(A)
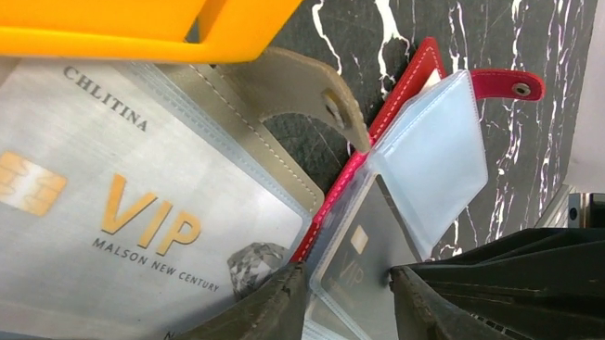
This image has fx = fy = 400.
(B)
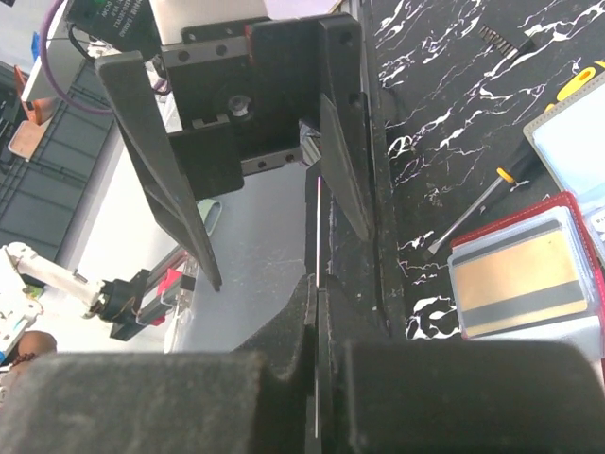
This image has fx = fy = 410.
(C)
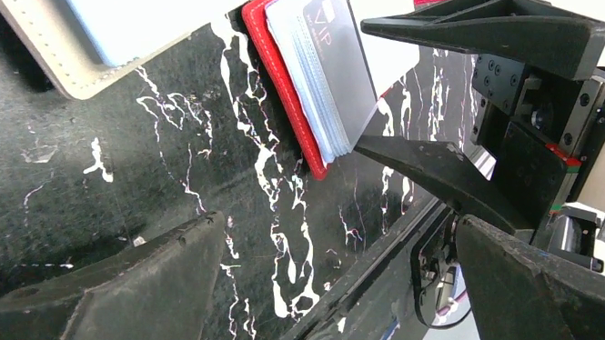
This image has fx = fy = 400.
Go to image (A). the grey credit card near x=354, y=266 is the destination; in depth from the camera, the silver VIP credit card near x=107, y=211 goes farther
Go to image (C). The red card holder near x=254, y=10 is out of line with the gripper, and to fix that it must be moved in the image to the right.
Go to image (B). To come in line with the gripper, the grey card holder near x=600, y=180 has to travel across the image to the left.
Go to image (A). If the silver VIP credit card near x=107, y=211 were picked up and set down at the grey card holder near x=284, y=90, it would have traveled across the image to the right.
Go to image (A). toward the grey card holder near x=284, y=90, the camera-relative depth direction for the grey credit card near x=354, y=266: closer
